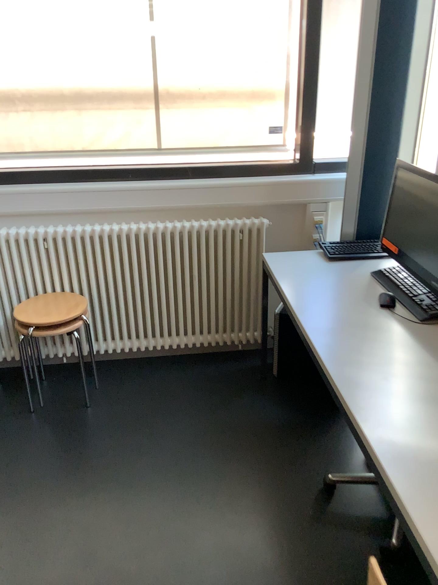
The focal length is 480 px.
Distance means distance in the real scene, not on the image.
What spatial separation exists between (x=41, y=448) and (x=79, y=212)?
3.85 ft

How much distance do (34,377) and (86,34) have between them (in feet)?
5.75

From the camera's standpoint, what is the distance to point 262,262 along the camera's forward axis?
2654 mm

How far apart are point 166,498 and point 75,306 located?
1051mm

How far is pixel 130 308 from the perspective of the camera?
8.93 feet

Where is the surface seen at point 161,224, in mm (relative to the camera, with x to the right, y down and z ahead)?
(-299, -330, 2582)

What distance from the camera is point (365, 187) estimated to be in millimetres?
2352

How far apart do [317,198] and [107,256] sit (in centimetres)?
117

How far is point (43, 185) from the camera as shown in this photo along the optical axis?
96.1 inches

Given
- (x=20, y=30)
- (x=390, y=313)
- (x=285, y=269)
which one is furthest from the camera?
(x=20, y=30)

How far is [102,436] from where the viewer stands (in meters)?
2.27

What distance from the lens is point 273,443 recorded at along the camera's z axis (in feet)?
7.25

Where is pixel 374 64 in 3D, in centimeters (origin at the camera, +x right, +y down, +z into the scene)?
(69, -98, 213)

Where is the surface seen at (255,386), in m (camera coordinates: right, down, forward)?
(0.20, 0.54, 2.63)

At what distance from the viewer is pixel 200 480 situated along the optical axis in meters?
2.02

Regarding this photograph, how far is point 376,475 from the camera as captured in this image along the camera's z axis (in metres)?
1.13

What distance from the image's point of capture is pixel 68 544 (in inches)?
68.8

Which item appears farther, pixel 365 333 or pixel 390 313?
pixel 390 313

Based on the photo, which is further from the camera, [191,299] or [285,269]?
[191,299]

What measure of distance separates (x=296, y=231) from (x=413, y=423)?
162cm

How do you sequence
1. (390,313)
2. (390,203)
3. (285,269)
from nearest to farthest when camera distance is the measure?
(390,313) < (390,203) < (285,269)

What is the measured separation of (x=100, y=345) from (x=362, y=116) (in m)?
1.82

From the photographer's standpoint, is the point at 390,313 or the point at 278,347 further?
the point at 278,347
